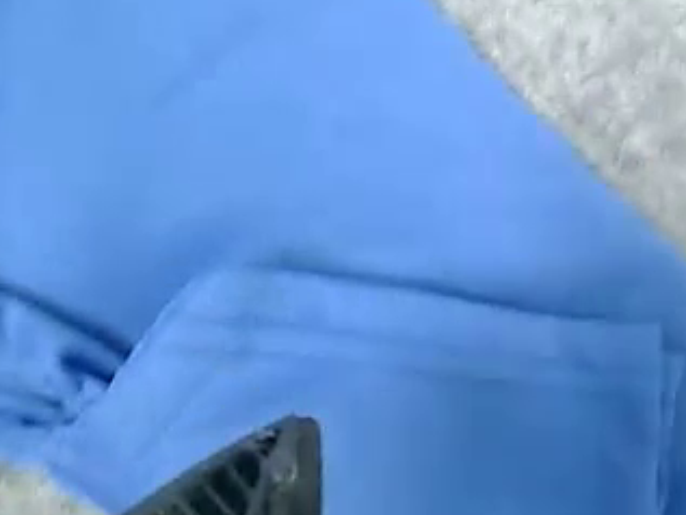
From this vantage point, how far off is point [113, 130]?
0.204 meters
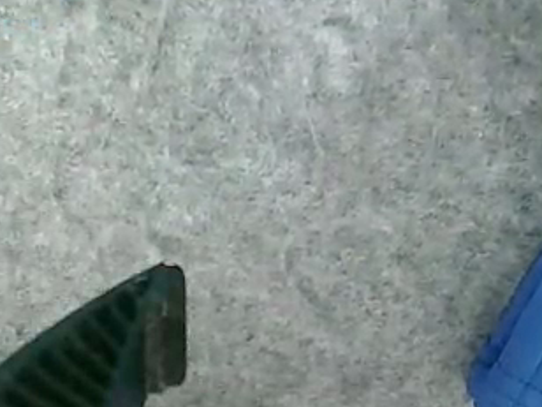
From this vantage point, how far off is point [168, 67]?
0.210 meters
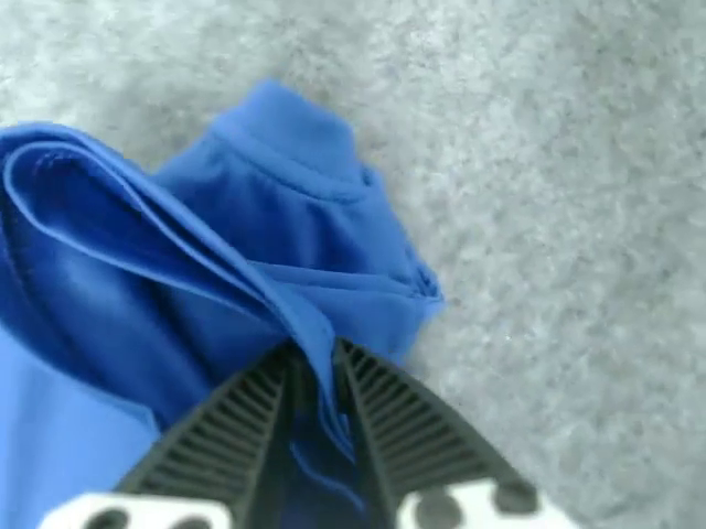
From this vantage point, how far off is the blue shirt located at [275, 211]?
0.151 meters
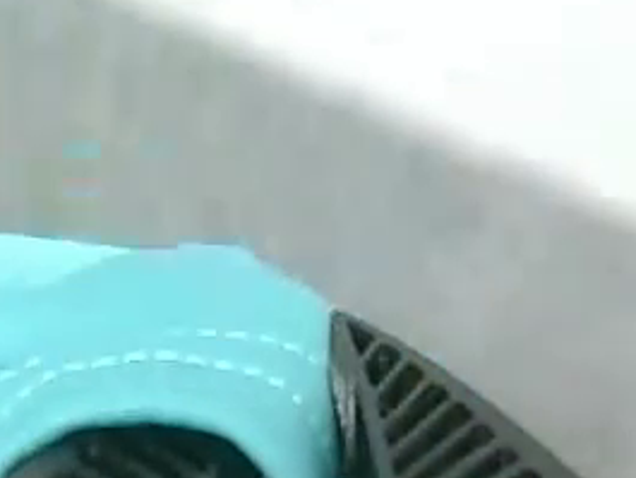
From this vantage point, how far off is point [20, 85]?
0.464 meters
